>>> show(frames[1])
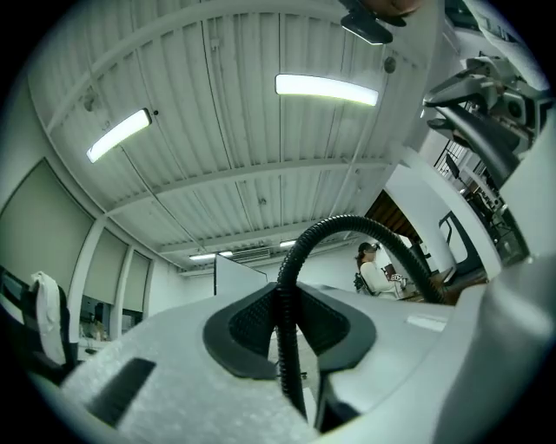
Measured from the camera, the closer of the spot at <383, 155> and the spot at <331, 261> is the spot at <383, 155>.
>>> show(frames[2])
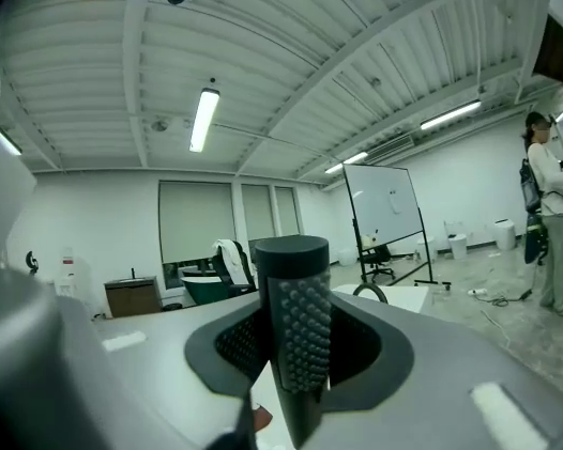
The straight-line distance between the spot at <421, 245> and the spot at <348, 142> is 2.80 m.
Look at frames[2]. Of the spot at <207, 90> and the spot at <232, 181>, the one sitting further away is the spot at <232, 181>.
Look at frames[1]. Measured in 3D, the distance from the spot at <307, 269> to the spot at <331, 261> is 0.91 m.
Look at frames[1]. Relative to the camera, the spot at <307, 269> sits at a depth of 4.12 m.
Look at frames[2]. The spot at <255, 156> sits 3.27 m from the camera.
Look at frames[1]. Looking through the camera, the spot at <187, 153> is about 1.39 m away.
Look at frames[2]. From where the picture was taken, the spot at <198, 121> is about 1.64 m away.
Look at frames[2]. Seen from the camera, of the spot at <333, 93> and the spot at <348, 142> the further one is the spot at <348, 142>.
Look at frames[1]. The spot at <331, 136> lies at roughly 1.68 m from the camera.
